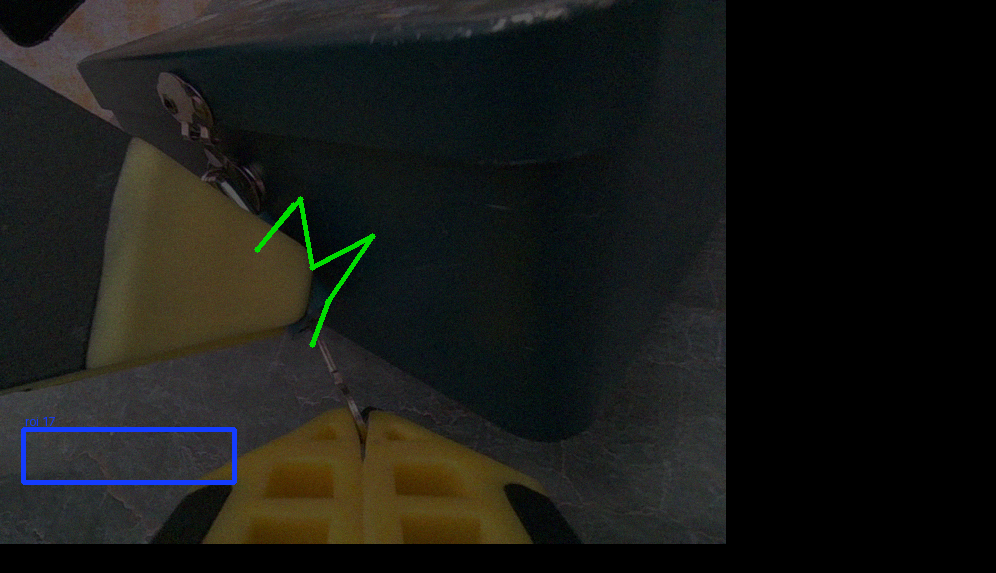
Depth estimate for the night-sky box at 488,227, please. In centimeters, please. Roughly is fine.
6
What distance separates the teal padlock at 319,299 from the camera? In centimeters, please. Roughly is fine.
9
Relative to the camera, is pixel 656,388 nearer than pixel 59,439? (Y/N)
Y
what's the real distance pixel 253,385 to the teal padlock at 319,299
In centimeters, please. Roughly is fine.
12
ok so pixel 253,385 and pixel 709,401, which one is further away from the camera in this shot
pixel 253,385
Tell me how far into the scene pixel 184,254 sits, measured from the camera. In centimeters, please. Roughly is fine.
7
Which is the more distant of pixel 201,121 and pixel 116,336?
pixel 201,121
